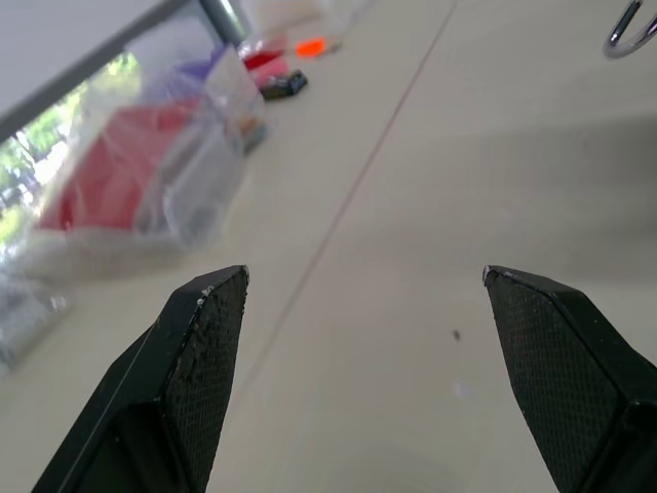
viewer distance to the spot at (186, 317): 2.7 inches
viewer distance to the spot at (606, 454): 2.4 inches
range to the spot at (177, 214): 10.7 inches
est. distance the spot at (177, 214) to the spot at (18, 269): 5.7 inches
